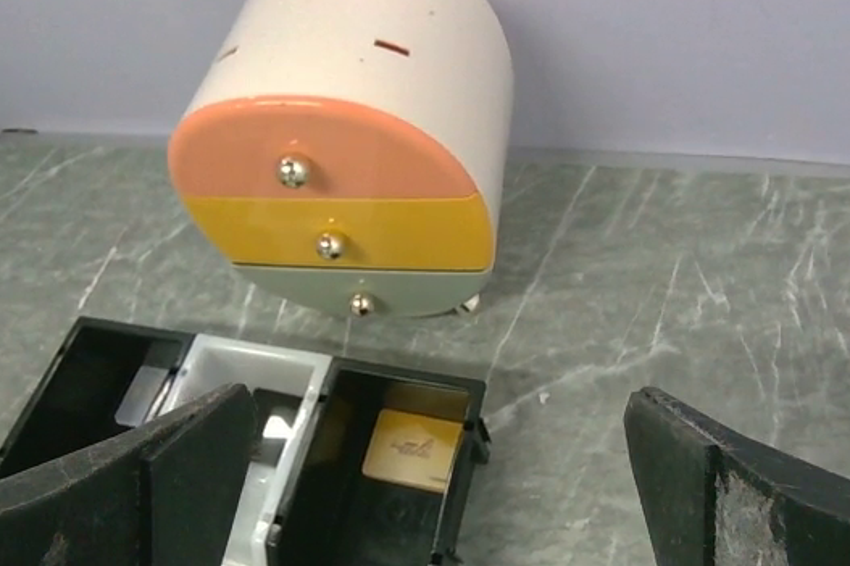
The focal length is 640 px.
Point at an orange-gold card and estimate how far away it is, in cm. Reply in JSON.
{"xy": [415, 447], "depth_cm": 50.8}
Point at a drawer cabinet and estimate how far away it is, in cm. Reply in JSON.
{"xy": [347, 149], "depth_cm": 38.3}
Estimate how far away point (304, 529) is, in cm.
44.4
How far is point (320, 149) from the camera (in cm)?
38.6
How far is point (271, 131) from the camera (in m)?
0.380
